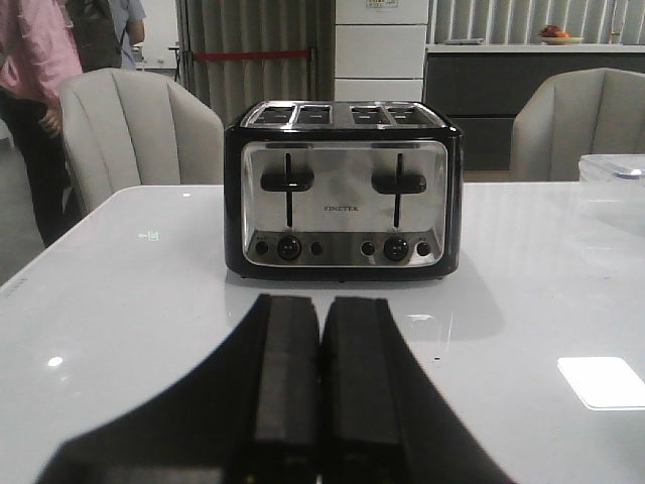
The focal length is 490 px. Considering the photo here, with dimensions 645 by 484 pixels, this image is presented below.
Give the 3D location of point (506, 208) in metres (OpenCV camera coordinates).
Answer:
(0.296, -0.019, 0.802)

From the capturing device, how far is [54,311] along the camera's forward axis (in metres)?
0.505

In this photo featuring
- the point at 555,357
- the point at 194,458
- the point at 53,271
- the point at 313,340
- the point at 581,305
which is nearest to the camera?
the point at 194,458

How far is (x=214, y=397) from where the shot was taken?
75 mm

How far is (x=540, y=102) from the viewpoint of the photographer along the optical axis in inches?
66.08

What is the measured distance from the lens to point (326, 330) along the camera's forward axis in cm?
10.6

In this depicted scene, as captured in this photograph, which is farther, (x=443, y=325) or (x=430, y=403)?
(x=443, y=325)

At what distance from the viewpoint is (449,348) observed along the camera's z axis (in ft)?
1.453

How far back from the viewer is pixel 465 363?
0.423 m

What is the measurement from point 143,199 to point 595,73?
1.547 metres

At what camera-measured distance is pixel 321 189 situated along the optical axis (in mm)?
515

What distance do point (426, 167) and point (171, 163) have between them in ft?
4.327

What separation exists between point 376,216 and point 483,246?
8.31 inches

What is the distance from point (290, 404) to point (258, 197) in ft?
1.470

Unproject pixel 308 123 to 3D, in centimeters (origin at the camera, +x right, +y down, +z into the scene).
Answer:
(-1.6, -10.9, 55.9)

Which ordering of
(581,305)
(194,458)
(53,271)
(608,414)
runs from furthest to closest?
(53,271) → (581,305) → (608,414) → (194,458)

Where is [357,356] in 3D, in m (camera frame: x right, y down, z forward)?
(0.006, 0.025, 0.092)

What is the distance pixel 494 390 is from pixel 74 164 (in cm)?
134.0

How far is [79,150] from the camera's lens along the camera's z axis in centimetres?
140.2

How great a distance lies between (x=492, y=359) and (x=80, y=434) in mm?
328

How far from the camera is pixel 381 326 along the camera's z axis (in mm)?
104

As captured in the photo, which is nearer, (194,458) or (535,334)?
(194,458)

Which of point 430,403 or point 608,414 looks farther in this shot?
point 608,414
